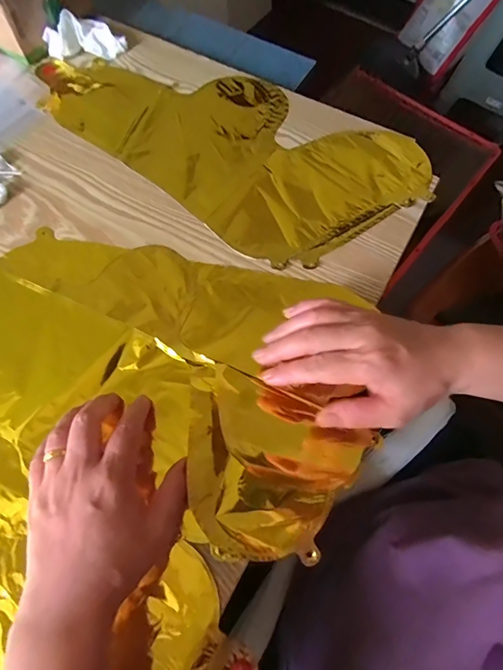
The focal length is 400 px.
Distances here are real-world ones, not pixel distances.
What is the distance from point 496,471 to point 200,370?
13.57 inches

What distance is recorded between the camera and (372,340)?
0.901 feet

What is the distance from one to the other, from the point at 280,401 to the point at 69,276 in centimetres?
22.7

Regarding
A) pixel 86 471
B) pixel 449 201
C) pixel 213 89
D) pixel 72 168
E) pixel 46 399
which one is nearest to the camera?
pixel 86 471

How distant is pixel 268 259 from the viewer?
0.387 meters

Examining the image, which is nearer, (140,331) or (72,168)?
(140,331)

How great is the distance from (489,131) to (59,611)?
185.0 centimetres

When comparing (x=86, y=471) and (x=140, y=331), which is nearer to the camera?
(x=86, y=471)

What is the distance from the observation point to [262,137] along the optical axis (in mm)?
452

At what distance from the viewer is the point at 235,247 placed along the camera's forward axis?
1.291 ft

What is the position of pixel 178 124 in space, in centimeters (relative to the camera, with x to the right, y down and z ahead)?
(-8.5, -24.3, 45.9)

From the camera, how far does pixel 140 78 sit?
49.0 cm

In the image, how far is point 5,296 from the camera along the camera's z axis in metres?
0.365

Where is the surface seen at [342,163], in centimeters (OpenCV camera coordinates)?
(9.8, -18.7, 43.2)

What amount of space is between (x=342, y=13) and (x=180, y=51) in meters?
1.824

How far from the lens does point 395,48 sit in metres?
1.744

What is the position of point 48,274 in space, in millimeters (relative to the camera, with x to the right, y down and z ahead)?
(-192, -57, 374)

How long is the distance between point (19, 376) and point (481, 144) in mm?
937

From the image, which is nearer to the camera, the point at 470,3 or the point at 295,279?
the point at 295,279

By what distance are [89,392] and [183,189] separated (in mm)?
232

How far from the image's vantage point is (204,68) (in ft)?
1.629

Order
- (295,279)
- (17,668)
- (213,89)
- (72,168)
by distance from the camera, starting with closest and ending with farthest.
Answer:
(17,668) < (295,279) < (72,168) < (213,89)

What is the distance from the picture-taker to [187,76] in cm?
49.0
